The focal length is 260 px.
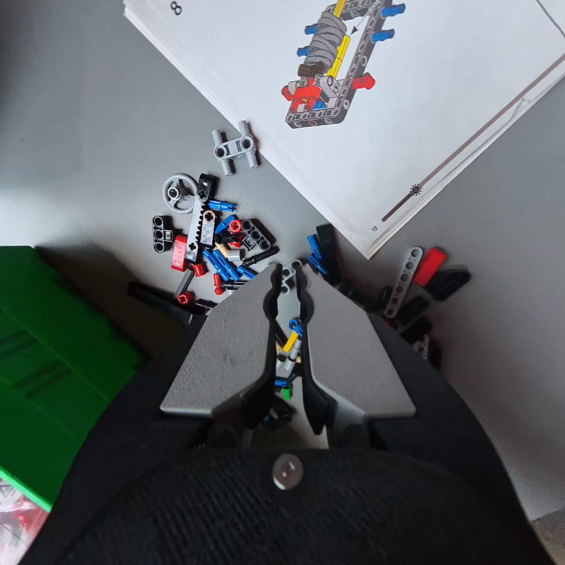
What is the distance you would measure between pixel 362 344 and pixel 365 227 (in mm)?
93

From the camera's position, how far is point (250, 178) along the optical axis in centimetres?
16.0

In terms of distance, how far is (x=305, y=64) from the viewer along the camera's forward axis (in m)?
0.141

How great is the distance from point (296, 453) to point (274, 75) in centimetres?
17.3

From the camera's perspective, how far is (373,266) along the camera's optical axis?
163 mm

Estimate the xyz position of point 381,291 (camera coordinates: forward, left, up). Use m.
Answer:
(0.166, -0.065, -0.007)

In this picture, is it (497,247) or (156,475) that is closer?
(156,475)

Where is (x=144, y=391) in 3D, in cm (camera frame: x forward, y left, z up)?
(6.9, 3.7, -2.9)

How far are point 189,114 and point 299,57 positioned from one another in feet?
0.224

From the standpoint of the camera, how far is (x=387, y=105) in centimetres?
14.0

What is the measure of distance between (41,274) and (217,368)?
17.6 centimetres

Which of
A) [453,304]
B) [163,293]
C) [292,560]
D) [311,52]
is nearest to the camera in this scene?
[292,560]

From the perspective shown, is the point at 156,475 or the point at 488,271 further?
the point at 488,271

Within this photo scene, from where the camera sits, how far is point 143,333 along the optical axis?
0.196m

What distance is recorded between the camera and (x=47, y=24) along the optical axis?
0.153 metres

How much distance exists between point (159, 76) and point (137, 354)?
0.582 ft

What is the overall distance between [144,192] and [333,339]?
15.5 cm

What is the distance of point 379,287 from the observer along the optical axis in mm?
166

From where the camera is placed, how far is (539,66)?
12.4 centimetres

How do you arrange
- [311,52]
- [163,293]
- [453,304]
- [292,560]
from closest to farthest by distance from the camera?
[292,560] → [311,52] → [453,304] → [163,293]

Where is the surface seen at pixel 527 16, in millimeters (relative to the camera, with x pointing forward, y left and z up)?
(121, -114, 123)

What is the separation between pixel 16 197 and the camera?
0.181 metres

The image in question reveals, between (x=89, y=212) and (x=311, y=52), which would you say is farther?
(x=89, y=212)
